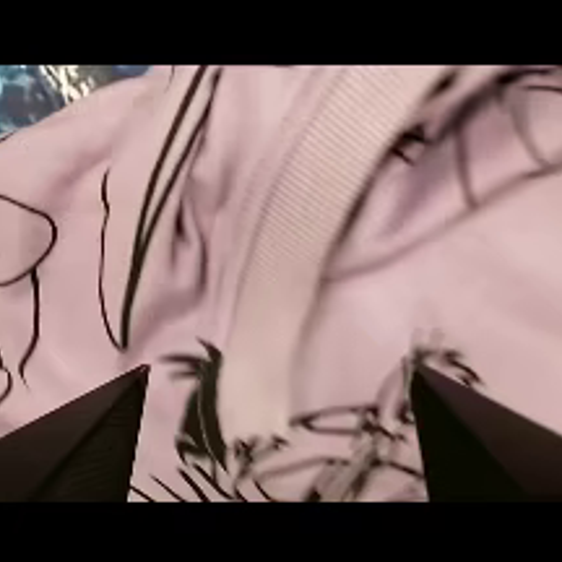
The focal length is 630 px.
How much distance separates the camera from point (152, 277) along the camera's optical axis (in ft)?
0.72

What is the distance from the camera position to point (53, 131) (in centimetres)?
21.2

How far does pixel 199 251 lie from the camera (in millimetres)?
215

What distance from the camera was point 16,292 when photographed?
0.23m

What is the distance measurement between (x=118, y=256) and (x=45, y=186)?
3.5cm

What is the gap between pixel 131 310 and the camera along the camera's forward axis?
22.4 cm

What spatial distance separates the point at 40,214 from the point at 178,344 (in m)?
0.07

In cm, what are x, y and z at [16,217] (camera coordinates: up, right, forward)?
(2.3, -9.4, 22.1)

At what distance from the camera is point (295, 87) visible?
0.639ft

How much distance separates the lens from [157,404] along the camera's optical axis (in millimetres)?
232

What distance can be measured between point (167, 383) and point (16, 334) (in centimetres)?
6.1

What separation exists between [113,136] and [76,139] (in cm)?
1.3

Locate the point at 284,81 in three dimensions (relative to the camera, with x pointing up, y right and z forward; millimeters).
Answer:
(62, 1, 195)

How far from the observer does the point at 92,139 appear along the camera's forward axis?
0.21 meters

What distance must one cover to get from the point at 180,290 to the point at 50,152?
0.214 ft

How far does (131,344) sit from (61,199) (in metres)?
0.06

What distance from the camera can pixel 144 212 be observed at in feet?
0.70

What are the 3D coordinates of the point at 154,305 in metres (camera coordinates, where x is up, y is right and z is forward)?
(-0.009, -0.045, 0.222)
